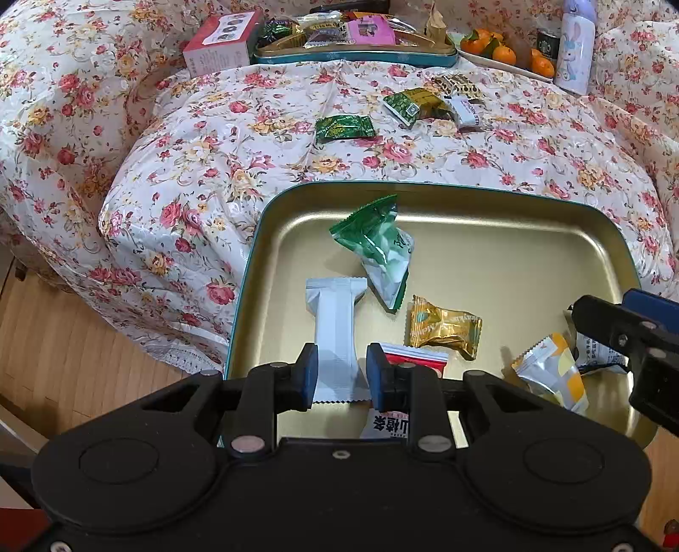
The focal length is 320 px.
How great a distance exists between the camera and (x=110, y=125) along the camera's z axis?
11.19 inches

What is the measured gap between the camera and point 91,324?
0.821 m

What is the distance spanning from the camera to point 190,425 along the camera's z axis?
6.1cm

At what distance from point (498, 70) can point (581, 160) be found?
197 millimetres

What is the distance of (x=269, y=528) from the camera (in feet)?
0.126

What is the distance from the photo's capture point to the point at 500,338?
200 millimetres

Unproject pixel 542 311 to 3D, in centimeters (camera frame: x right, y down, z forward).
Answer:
(15.2, 2.6, 20.7)

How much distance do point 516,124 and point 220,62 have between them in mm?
410

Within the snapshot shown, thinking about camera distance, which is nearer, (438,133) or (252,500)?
(252,500)

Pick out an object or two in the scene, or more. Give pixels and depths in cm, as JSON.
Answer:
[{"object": "white bar wrapper", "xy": [335, 322], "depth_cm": 18.5}, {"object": "gold candy", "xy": [444, 327], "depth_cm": 19.3}, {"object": "white-and-yellow packet", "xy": [551, 375], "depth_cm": 16.8}, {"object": "green-and-white pouch", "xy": [379, 251], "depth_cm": 20.7}, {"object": "gold rectangular metal tray", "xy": [530, 237], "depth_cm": 23.6}, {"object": "floral-covered sofa", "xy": [211, 178], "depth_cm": 27.3}]

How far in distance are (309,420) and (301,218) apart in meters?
0.151

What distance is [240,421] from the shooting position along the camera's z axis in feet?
0.220

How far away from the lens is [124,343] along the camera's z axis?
2.607ft

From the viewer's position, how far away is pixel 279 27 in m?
0.365

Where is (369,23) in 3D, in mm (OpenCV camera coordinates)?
(39, -377, 357)

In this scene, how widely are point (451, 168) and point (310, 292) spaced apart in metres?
0.184

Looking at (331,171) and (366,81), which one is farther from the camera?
(366,81)

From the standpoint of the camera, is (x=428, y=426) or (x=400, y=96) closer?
(x=428, y=426)
